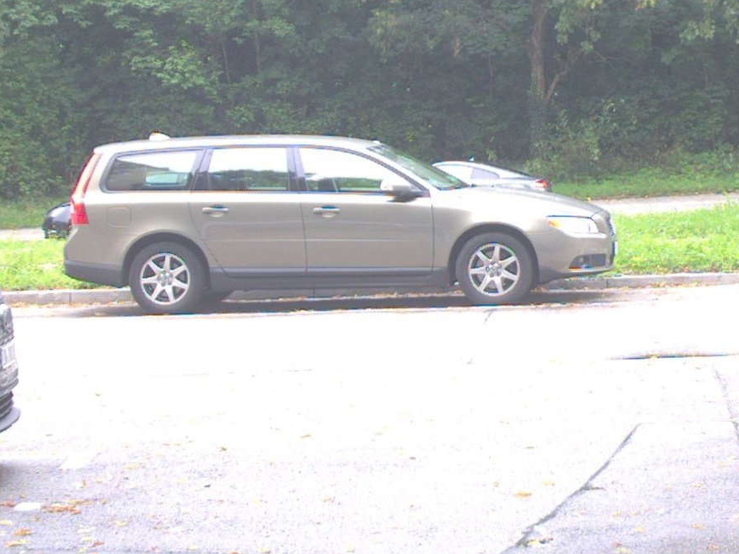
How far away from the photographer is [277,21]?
203 ft

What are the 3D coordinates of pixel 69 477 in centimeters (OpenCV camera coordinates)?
(-145, 97, 1393)

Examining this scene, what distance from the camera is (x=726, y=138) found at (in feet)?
208

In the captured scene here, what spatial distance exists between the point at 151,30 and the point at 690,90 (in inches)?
497

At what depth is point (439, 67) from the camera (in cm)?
6565

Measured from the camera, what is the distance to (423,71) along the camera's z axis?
64.5 m

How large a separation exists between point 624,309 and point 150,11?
3925 centimetres

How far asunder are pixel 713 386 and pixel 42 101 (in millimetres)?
46336

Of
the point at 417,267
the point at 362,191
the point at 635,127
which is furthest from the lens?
the point at 635,127

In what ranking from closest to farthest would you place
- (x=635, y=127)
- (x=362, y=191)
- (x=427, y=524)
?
(x=427, y=524) < (x=362, y=191) < (x=635, y=127)

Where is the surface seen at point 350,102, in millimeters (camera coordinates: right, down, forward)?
(-438, -3899, 64110)

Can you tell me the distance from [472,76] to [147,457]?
169 ft

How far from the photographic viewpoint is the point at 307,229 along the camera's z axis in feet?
79.6

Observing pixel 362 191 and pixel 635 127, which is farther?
pixel 635 127

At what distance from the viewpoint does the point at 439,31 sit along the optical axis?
63752mm

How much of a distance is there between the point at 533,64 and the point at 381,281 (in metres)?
53.1

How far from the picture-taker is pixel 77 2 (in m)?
62.7

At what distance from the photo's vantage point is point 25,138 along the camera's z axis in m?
62.0

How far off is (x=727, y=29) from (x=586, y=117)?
625 centimetres

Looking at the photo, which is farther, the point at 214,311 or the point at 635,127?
the point at 635,127

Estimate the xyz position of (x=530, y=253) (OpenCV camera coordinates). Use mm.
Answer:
(1351, -194, 24001)

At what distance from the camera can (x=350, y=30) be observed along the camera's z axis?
6283 centimetres
